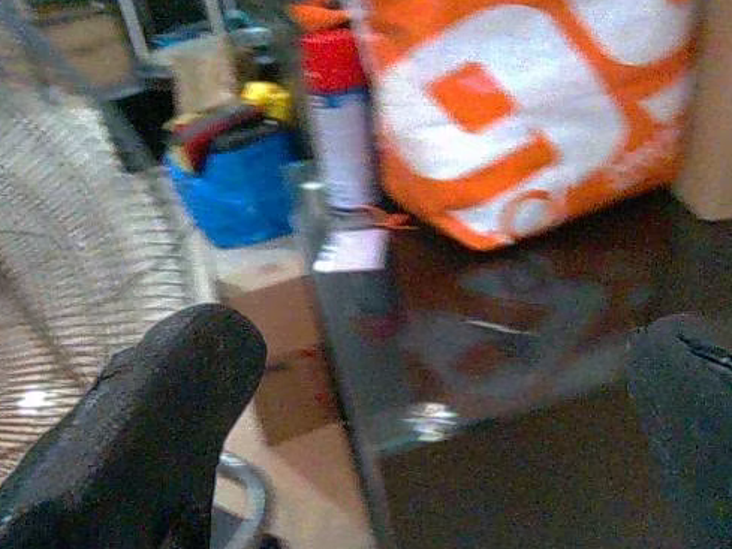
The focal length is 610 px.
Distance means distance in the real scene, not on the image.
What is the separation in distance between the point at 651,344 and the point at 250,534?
0.484 m

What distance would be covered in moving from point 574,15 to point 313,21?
244mm

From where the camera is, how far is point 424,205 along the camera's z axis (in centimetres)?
58.0

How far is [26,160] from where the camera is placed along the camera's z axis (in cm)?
36.2

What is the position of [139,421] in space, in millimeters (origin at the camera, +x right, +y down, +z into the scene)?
(-26, 17, 69)

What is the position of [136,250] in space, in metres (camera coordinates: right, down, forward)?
(-0.154, -0.016, 0.417)

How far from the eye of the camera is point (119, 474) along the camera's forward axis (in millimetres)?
65

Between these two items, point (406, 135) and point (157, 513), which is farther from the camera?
point (406, 135)

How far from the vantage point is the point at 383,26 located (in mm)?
516

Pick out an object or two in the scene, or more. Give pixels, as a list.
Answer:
- thin glint [502, 329]

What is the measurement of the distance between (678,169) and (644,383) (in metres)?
0.582

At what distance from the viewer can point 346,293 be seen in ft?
1.825

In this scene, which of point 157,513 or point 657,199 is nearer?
point 157,513

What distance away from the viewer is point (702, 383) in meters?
0.077

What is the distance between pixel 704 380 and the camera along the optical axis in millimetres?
76

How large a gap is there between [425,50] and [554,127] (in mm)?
131

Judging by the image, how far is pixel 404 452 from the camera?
1.363 feet

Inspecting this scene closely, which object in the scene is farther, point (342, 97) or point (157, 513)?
point (342, 97)
